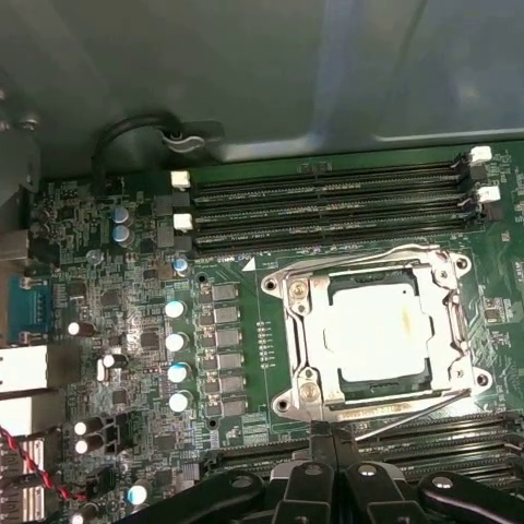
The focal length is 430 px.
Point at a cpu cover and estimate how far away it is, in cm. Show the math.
Location: (449, 322)
Opposite edges: (288, 347), (464, 319)
Size in pixels = √((464 − 288)² + (347 − 319)²) = 178 px
Physical size ≈ 8.3 cm
Distance = focal length × physical size ÷ size in pixels = 430 × 8.3 ÷ 178 = 20.1 cm
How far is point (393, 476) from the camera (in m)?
0.109
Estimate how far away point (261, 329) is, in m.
0.201
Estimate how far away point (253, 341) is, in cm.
20.0
